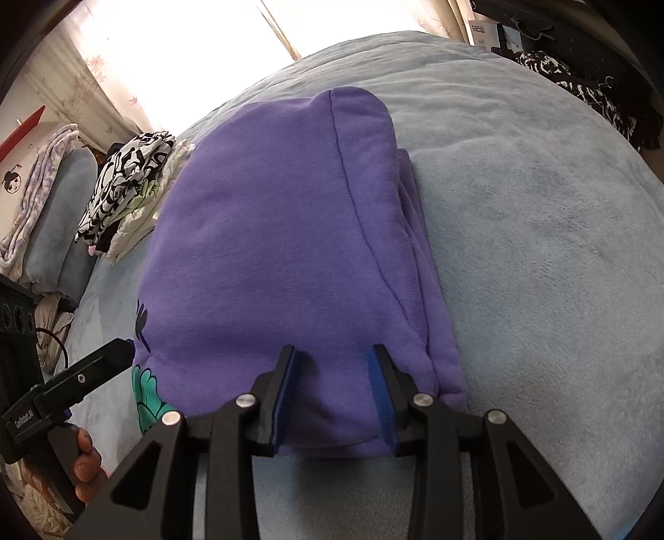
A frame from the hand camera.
<question>Please tell me the depth of point (333, 185) as seen from the camera.</question>
<answer>141 millimeters or so.</answer>
<question>Please tell me the depth of point (313, 196) as seen from the camera.</question>
<answer>141 millimeters or so.</answer>
<question>Please tell me the depth of point (393, 245) as seen from the camera.</question>
<answer>125 millimeters or so.</answer>
